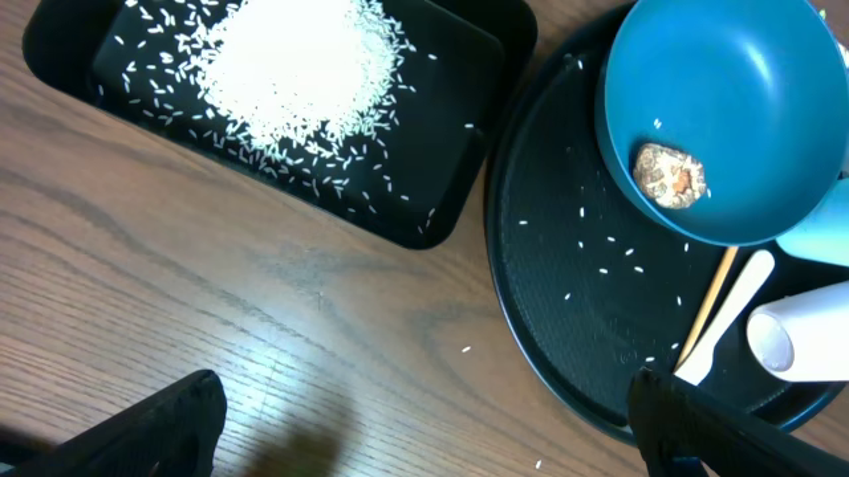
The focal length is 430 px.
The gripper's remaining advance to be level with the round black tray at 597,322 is 20.1 centimeters.
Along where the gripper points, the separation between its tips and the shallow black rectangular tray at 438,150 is 24.3 centimeters.
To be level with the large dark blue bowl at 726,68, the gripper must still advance 30.4 centimeters.
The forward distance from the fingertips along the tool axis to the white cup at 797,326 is 18.0 centimeters.
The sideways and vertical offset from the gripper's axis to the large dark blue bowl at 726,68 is 24.3 centimeters right and 4.5 centimeters up.
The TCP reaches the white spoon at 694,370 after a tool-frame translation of 21.3 centimeters right, 17.3 centimeters down and 19.1 centimeters forward.
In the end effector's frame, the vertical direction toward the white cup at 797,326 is down.
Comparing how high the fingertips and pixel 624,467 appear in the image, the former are higher.
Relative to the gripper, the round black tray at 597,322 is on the right.
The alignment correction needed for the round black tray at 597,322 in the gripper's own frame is 13.2 centimeters right and 13.3 centimeters down.
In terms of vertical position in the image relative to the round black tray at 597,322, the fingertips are further down.
